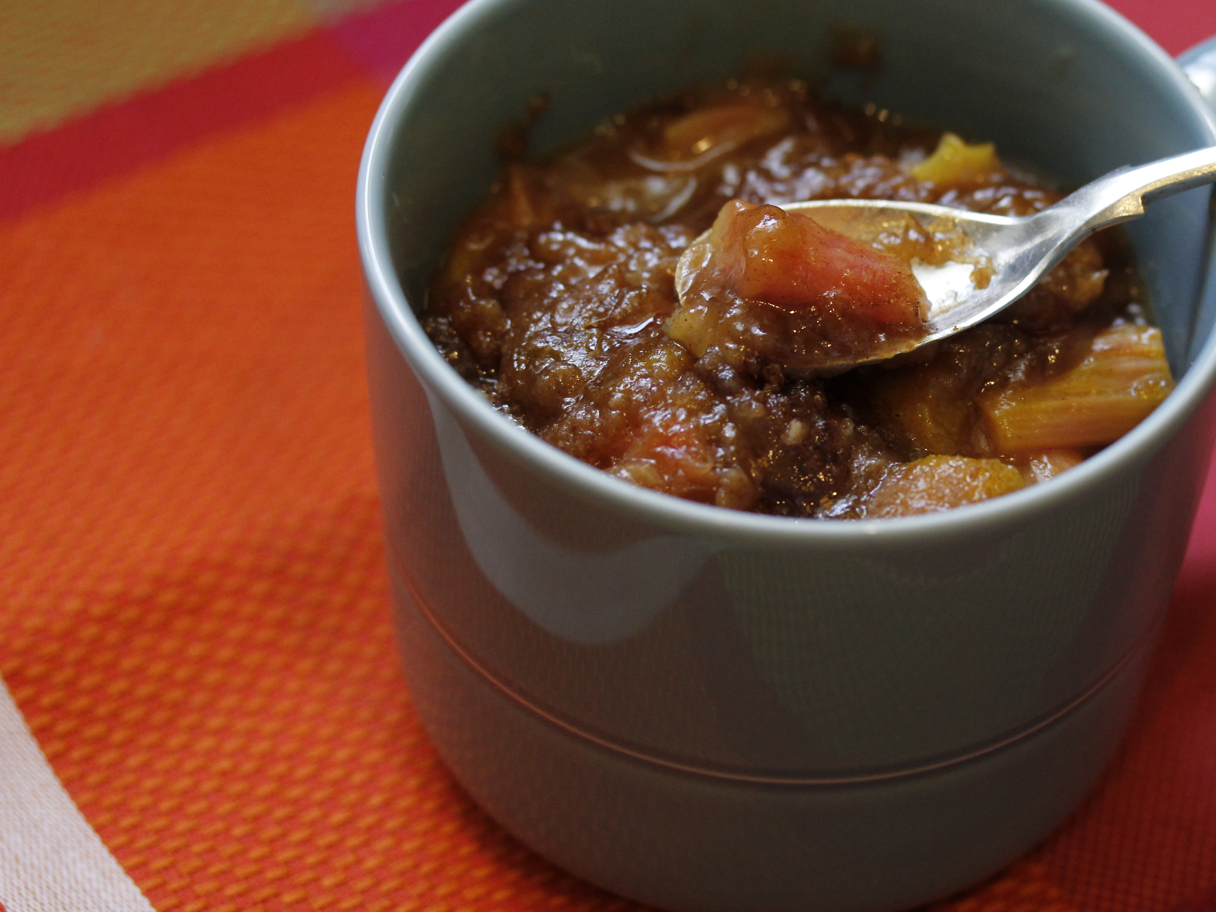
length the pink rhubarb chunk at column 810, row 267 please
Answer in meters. about 0.023 m
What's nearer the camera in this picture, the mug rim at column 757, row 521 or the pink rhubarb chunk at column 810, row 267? the mug rim
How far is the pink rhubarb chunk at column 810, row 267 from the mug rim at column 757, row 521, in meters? about 0.042 m
